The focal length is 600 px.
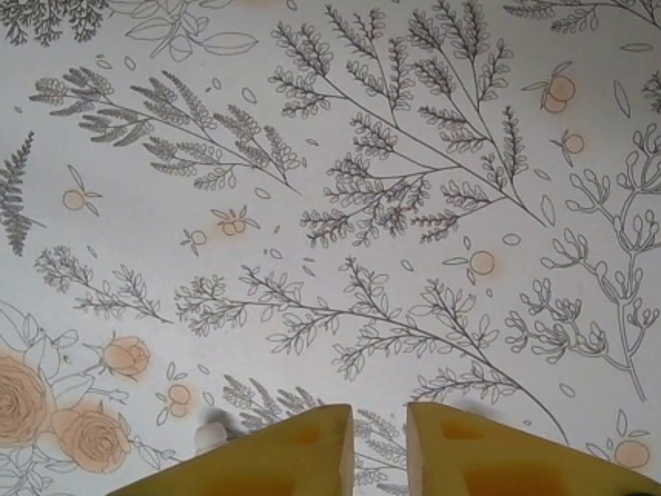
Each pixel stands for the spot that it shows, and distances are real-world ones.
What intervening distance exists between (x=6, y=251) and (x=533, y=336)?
0.689 ft

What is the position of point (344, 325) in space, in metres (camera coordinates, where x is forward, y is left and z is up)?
(0.235, -0.006, -0.030)

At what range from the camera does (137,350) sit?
24.9 cm

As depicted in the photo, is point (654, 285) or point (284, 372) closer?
point (654, 285)

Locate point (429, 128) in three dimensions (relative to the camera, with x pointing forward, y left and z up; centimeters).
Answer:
(21.7, -3.6, 4.4)

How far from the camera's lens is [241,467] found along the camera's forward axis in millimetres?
74

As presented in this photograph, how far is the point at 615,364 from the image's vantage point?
0.222m

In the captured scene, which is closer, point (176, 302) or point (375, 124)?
point (375, 124)

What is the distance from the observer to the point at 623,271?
0.216 m

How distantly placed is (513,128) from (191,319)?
0.144m

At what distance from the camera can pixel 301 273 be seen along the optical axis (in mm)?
234

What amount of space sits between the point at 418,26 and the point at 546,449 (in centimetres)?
17.3

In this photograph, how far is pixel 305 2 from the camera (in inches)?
8.49

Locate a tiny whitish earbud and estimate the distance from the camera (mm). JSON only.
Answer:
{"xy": [207, 430], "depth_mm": 245}

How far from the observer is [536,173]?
0.703 feet

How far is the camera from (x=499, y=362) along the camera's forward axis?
9.00 inches

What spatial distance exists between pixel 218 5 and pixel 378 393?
0.523 feet
